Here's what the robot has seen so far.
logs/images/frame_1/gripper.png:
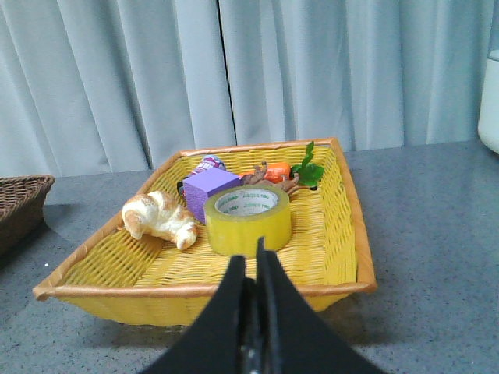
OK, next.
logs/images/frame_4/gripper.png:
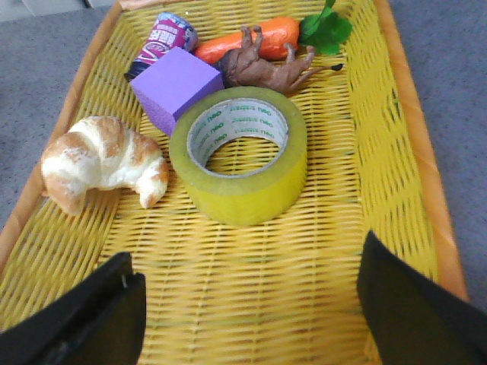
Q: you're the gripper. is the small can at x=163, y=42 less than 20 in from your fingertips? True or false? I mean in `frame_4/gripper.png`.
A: True
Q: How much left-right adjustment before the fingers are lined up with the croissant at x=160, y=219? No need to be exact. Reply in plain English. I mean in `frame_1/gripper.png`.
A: Lining my fingers up with the croissant at x=160, y=219 takes a sideways move of 5 in to the left.
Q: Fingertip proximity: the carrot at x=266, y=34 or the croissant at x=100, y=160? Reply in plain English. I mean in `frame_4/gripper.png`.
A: Of the croissant at x=100, y=160 and the carrot at x=266, y=34, the fingertips are closer to the croissant.
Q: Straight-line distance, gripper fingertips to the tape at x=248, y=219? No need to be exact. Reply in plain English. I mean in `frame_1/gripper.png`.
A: The Euclidean distance from the gripper fingertips to the tape at x=248, y=219 is 13 in.
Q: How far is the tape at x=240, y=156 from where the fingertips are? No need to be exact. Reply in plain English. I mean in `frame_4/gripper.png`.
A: The gap from the gripper tips to the tape at x=240, y=156 is around 9 in.
